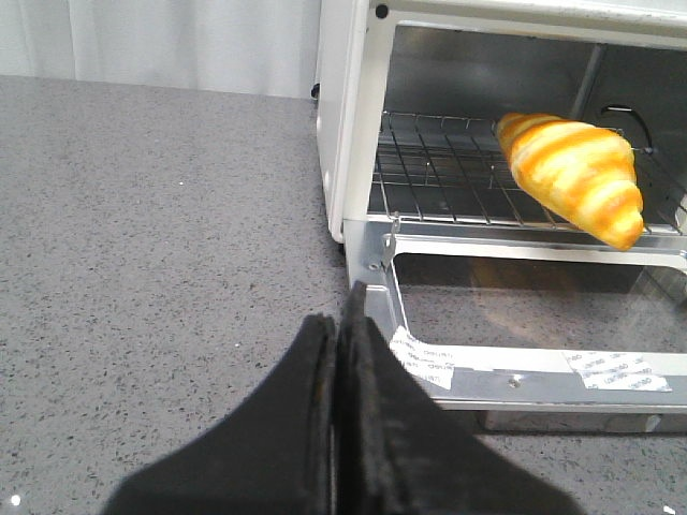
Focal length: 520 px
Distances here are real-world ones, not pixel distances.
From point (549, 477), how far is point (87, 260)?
Around 32.9 centimetres
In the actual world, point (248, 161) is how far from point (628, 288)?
Around 36.8 centimetres
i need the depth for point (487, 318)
Around 37.4 centimetres
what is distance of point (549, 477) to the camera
Around 27.3 centimetres
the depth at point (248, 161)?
Around 54.7 centimetres
